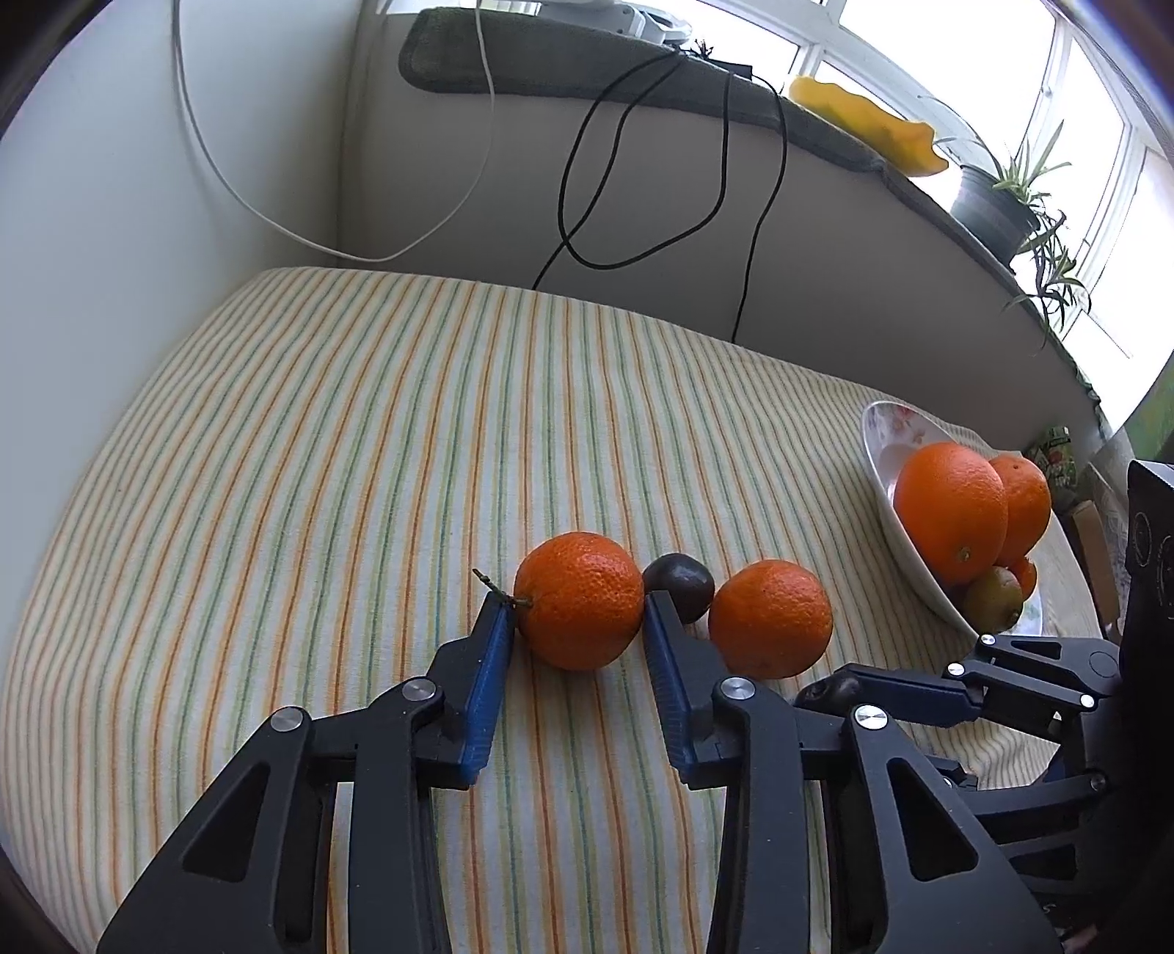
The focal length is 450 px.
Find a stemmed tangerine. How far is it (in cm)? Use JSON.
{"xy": [578, 600], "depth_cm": 10.4}
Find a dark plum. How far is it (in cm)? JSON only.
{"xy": [683, 577], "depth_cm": 13.2}
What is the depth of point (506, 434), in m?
0.172
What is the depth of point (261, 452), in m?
0.136
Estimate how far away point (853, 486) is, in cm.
21.4
